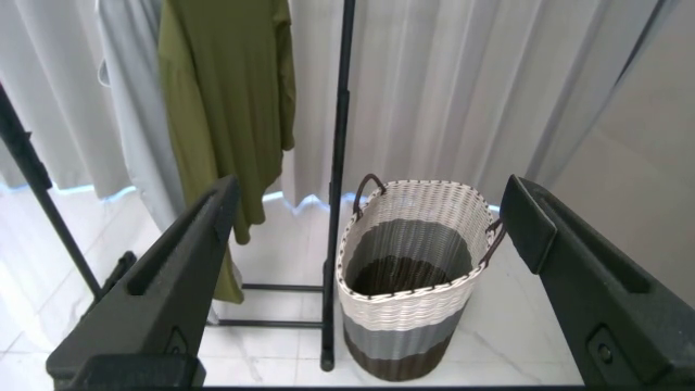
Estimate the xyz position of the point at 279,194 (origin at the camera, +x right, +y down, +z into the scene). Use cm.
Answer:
(-30.4, -0.6, 164.9)

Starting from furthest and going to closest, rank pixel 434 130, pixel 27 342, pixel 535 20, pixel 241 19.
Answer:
pixel 434 130 > pixel 535 20 > pixel 27 342 > pixel 241 19

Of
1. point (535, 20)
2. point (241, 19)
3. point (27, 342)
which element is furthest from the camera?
point (535, 20)

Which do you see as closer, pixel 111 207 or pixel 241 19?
pixel 241 19

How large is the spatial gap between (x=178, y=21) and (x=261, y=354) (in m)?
0.904

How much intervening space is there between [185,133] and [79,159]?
4.183 feet

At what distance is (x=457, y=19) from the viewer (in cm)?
119.4

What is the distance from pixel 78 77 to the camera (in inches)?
50.86

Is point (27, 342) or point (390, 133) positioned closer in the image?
point (27, 342)

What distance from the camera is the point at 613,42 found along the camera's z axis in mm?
1309

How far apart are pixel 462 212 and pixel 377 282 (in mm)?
365

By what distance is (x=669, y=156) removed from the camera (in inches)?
39.12

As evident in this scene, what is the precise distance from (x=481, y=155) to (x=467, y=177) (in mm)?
123

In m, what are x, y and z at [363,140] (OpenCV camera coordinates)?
(0.078, -0.234, 1.490)

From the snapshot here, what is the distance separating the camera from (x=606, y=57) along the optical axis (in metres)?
1.338

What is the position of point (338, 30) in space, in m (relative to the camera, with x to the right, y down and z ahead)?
(-0.022, -0.569, 1.210)

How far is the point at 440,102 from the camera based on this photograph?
1.375 metres

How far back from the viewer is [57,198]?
4.910 ft

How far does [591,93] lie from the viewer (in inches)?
56.13

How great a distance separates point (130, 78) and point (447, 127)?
3.864 ft

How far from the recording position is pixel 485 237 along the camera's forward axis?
2.977 ft

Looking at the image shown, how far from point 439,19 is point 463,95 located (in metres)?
0.296

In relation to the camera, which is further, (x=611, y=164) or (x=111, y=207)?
(x=111, y=207)
